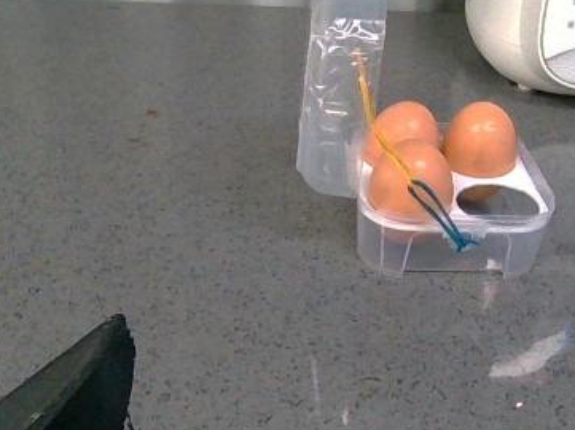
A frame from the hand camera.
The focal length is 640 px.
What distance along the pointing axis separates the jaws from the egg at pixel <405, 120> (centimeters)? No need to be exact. 24 cm
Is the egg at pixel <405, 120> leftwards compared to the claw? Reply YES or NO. NO
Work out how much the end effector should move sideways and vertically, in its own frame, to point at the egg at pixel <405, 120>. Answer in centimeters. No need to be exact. 3 cm right, 6 cm down
